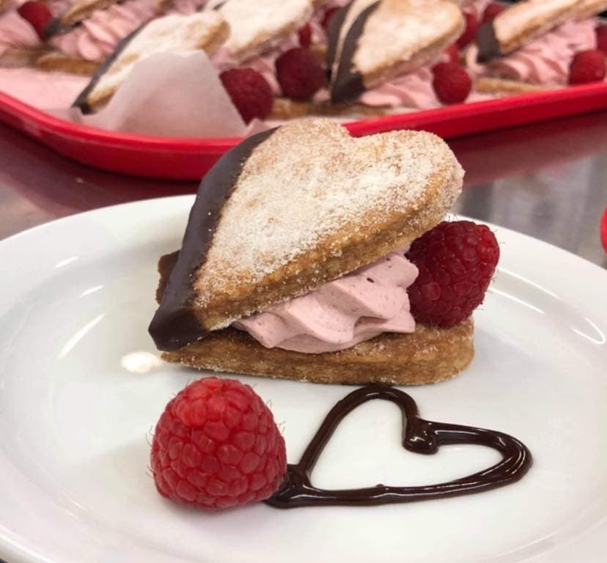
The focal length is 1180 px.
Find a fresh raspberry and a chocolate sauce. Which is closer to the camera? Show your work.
Fresh raspberry: pixel (218, 446), depth ≈ 20.0 cm
Chocolate sauce: pixel (410, 442), depth ≈ 22.6 cm
Depths: 20.0 < 22.6
Closer to the camera: fresh raspberry
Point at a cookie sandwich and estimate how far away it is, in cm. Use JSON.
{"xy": [319, 260], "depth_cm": 23.2}
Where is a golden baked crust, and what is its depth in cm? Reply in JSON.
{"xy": [342, 365], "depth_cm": 24.4}
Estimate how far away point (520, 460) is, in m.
0.222
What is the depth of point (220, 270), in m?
0.236
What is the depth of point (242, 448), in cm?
20.1
